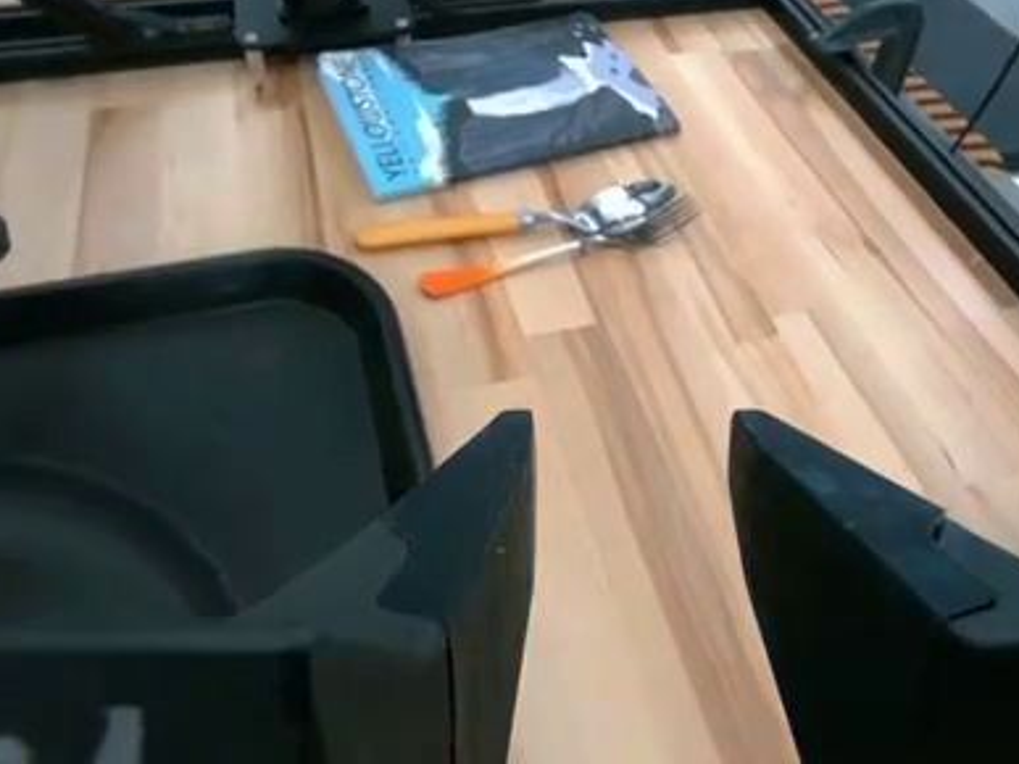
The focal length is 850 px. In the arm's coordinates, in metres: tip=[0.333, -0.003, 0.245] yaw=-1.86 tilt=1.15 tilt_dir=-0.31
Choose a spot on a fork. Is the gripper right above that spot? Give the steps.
Fork: at (546, 256)
Going straight down, the gripper lands: below the image
Offset right in the image ≈ -0.006 m
Offset up in the image ≈ 0.316 m
Image right, in the arm's axes = (cos(yaw), sin(yaw)) = (cos(-1.86), sin(-1.86)) = (-0.285, -0.958)
Image up, in the arm's axes = (-sin(yaw), cos(yaw)) = (0.958, -0.285)
Move = offset right * image right + offset up * image up = -0.006 * (-0.285, -0.958) + 0.316 * (0.958, -0.285) = (0.304, -0.084) m
Target = tip + move = (0.333, -0.003) + (0.304, -0.084) = (0.637, -0.087) m
Length of the move = sqrt(0.304^2 + (-0.084)^2) = 0.315 m
Lined up (within 0.02 m)? 0.315 >= 0.02, so no
